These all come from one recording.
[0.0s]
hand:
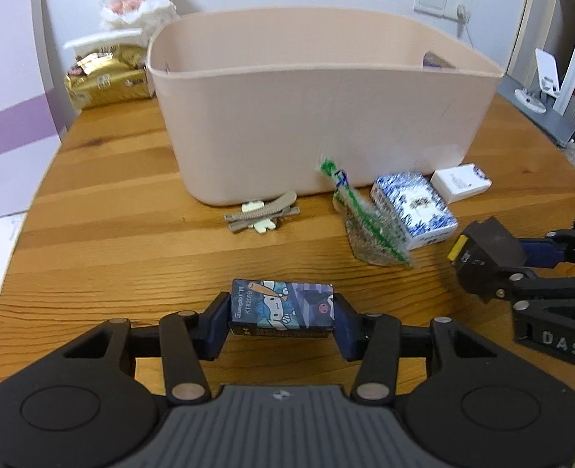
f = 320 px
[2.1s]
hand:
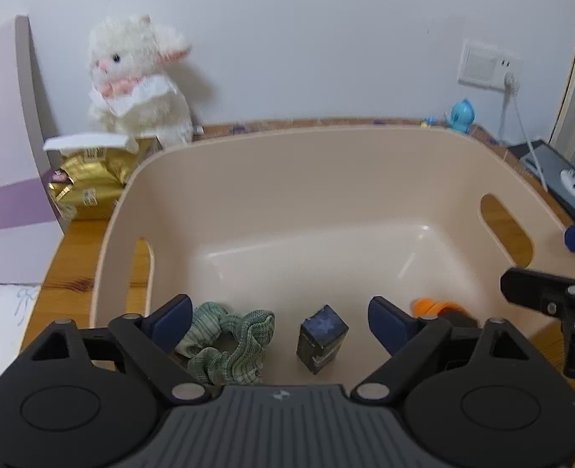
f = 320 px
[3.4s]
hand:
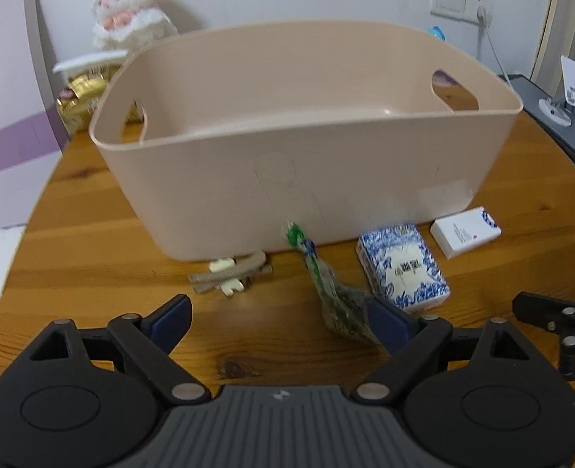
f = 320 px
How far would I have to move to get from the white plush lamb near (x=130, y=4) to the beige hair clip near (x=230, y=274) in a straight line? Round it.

That's roughly 42 cm.

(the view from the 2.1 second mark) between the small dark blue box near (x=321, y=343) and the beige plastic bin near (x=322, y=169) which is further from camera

That would be the beige plastic bin.

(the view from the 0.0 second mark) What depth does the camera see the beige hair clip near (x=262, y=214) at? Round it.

Its depth is about 23 cm.

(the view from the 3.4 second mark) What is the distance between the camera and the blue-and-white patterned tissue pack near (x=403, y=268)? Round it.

Depth: 20 cm.

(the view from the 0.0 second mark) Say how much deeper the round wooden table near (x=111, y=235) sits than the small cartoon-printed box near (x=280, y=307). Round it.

Close to 9 cm.

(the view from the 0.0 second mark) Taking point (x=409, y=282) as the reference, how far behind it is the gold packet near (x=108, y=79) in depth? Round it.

I'd say 13 cm.

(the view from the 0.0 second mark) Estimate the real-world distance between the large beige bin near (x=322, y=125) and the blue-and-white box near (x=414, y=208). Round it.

I'd say 9 cm.

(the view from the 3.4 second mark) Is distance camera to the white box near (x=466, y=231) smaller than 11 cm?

no

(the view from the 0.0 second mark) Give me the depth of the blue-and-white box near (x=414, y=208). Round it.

Its depth is about 22 cm.

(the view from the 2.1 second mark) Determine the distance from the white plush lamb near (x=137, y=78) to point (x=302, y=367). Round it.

I'd say 38 cm.

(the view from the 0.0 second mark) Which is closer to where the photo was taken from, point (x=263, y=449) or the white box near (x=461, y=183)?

The nearer one is point (x=263, y=449).

